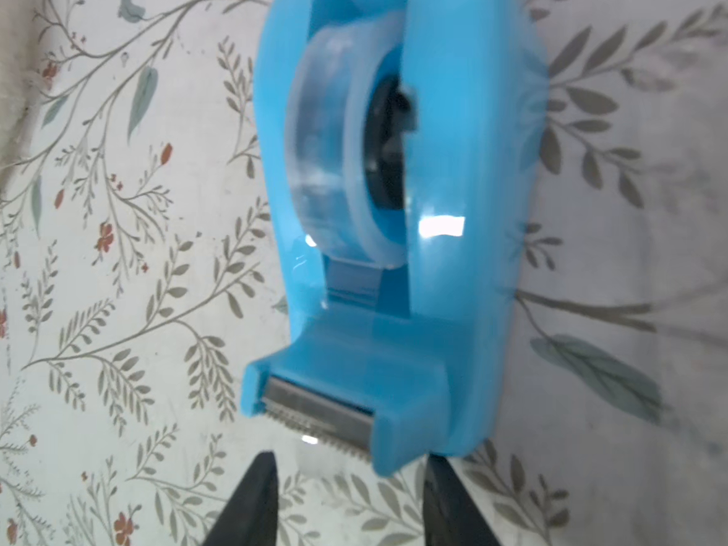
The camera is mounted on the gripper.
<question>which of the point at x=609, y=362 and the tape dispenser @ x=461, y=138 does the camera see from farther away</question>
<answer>The point at x=609, y=362</answer>
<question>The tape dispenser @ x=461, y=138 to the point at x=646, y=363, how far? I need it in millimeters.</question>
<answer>~61 millimeters</answer>
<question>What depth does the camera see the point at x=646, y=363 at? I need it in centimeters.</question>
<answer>~8.9 centimeters</answer>
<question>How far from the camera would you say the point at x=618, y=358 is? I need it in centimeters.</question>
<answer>~9.2 centimeters</answer>
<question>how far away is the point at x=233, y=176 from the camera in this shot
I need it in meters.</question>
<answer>~0.147 meters</answer>
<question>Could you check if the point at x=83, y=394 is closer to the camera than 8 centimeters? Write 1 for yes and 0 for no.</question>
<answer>0</answer>
